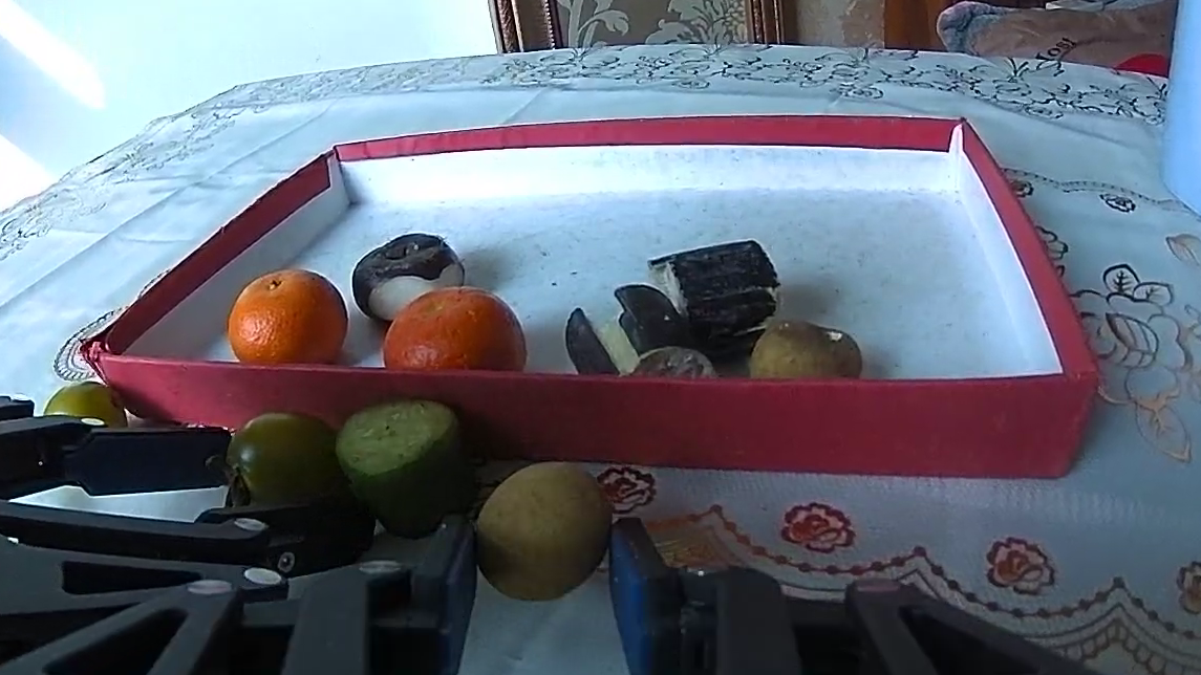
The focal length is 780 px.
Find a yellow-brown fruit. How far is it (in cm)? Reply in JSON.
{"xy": [543, 531], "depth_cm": 13.7}
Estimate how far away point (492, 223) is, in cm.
35.8
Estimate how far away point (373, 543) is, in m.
0.197
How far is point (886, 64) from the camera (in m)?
0.517
